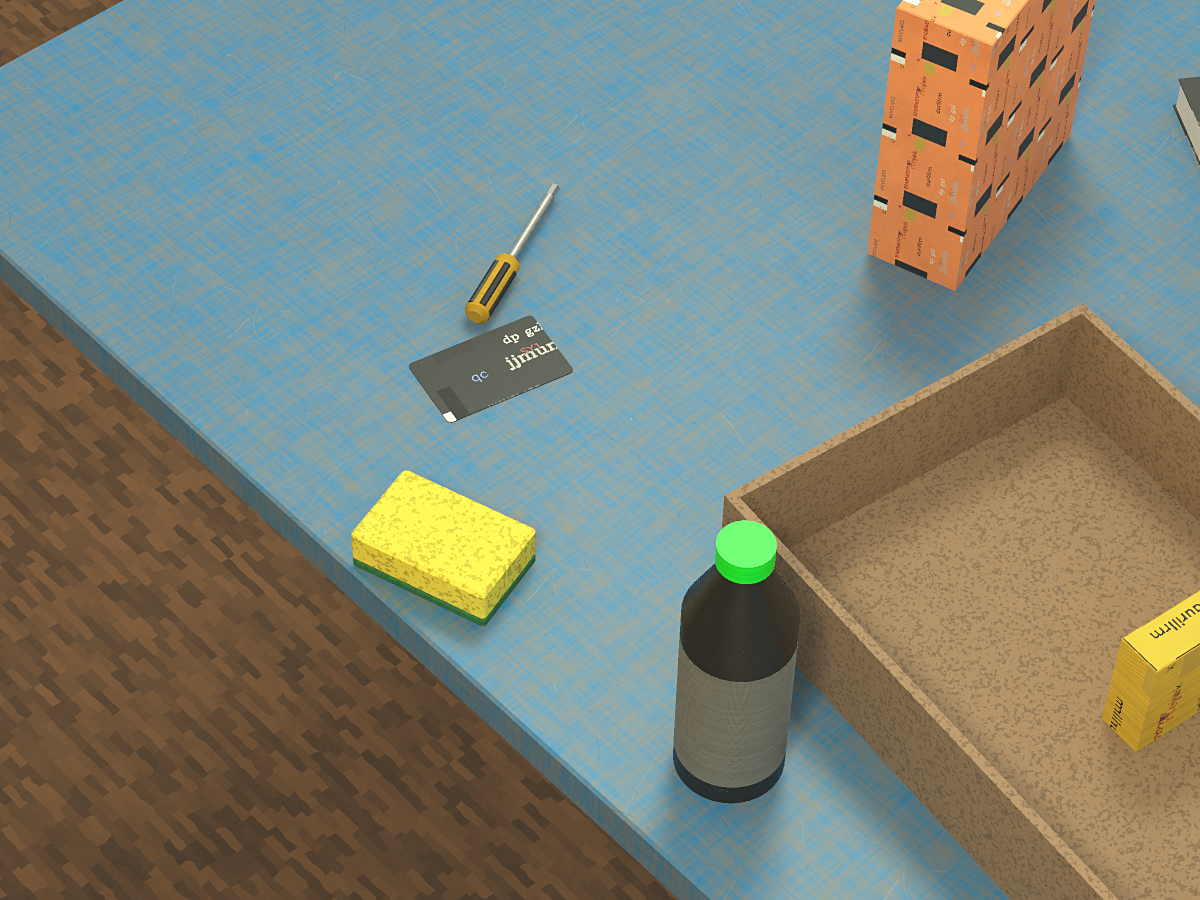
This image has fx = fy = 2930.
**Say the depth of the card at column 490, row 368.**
1.77m

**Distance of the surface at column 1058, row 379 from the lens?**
1.74m

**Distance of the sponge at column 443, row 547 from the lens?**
1.64m

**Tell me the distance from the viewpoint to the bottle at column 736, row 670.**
1.47m

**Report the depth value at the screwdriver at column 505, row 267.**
1.80m

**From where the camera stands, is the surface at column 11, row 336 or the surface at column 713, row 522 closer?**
the surface at column 713, row 522

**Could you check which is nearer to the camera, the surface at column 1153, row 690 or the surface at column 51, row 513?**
the surface at column 1153, row 690

